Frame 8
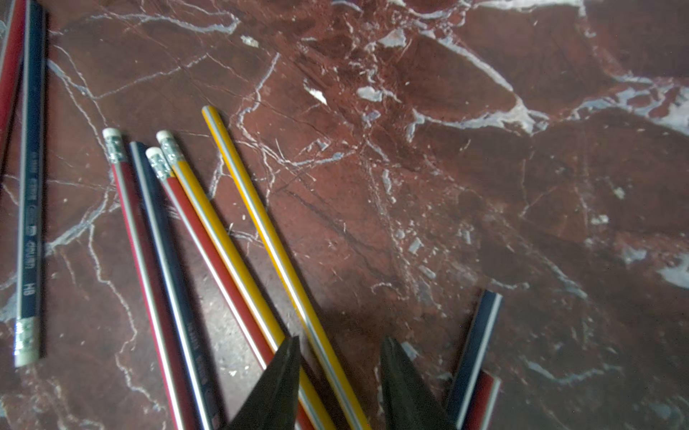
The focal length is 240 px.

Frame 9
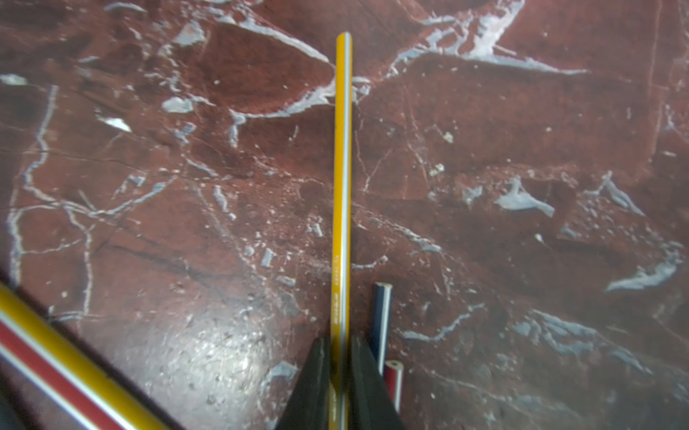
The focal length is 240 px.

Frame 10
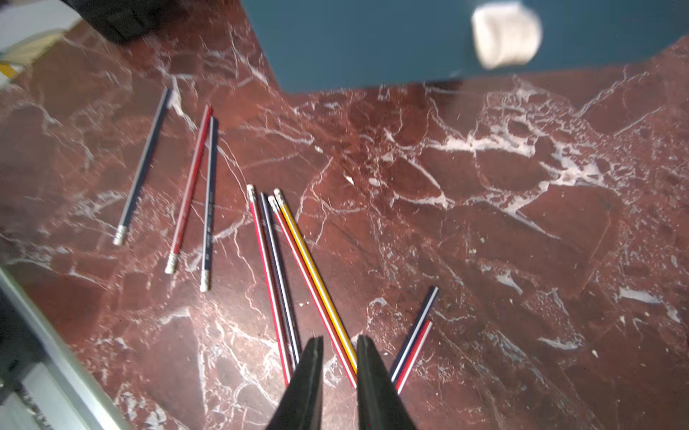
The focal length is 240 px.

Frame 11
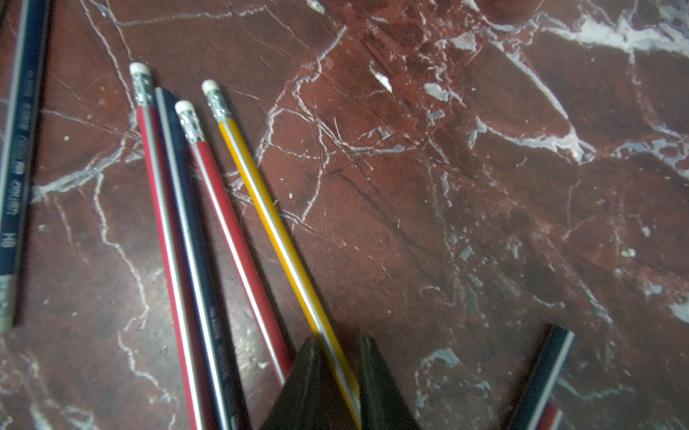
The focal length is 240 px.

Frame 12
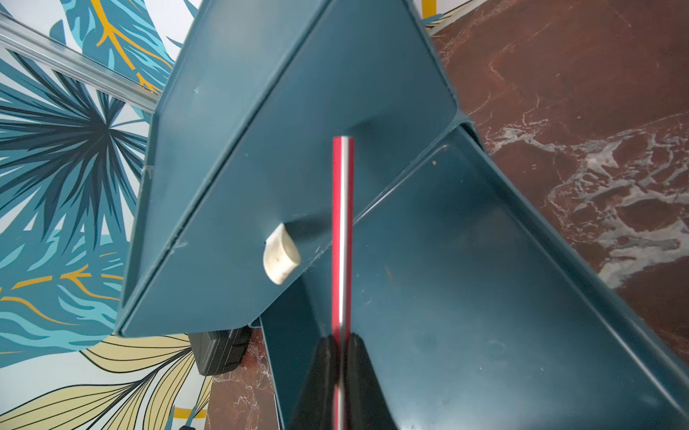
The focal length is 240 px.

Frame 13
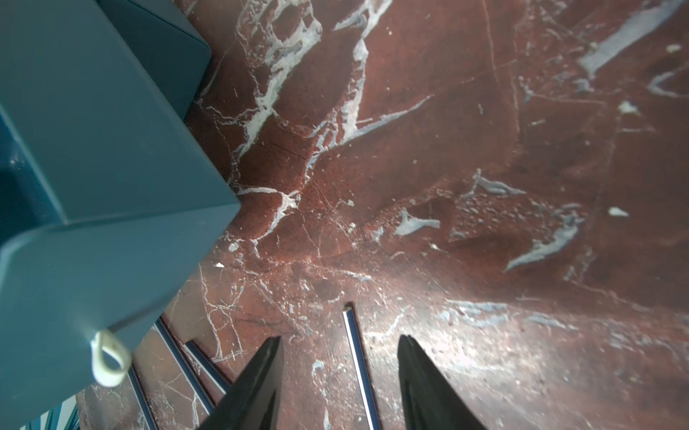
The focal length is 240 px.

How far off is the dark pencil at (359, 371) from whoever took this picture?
about 6.4 inches

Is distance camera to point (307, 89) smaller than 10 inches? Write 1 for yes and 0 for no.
1

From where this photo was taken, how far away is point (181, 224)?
about 3.7 inches

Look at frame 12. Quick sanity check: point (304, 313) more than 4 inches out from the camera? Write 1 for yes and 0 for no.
1

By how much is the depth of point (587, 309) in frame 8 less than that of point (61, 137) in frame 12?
12.6 inches

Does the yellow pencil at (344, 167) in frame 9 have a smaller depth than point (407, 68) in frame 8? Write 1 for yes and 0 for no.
1

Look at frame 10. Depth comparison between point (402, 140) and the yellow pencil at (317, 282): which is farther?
point (402, 140)

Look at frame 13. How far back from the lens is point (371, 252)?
about 6.1 inches

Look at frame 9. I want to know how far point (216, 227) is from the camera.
about 4.1 inches

